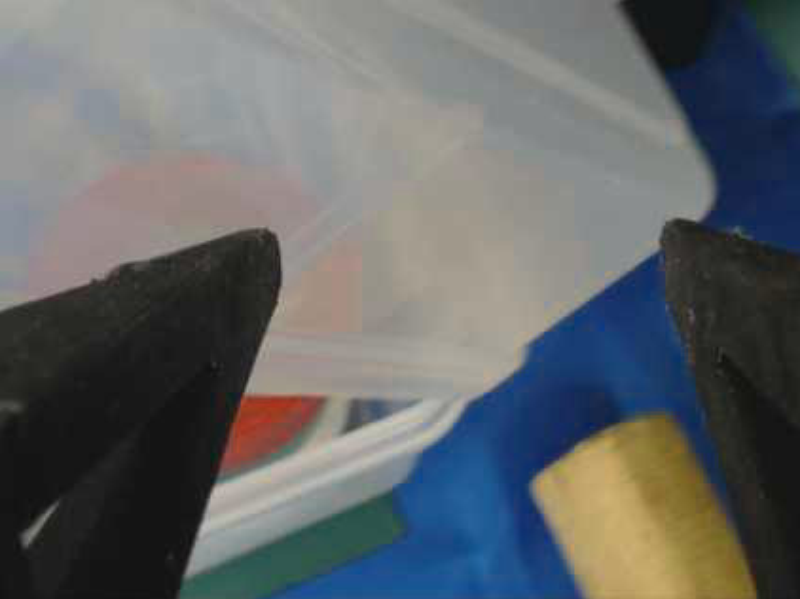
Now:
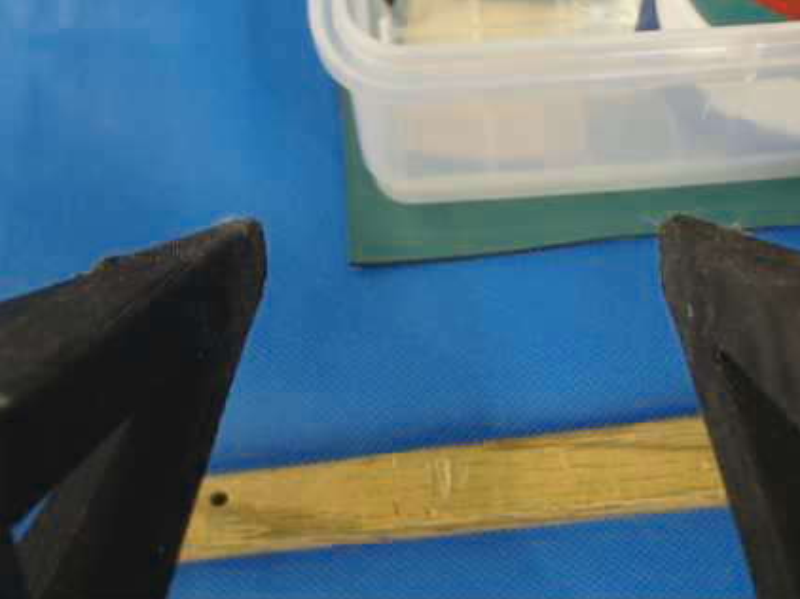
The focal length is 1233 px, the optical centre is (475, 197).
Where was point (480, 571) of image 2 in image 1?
out of view
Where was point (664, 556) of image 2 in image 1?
out of view
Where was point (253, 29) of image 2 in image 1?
out of view
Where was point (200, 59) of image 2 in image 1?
out of view
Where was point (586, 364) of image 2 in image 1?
out of view
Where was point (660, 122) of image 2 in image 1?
hidden
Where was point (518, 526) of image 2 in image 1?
out of view
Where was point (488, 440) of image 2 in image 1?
out of view
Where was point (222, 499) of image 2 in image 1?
out of view
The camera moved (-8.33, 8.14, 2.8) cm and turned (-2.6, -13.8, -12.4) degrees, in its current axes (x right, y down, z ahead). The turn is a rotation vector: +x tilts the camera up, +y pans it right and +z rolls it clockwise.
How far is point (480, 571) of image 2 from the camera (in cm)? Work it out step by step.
In image 1: out of view, so can't triangulate
Depth ~ 28.5 cm
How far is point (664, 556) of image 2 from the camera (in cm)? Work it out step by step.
In image 1: out of view, so can't triangulate
Depth ~ 28.5 cm
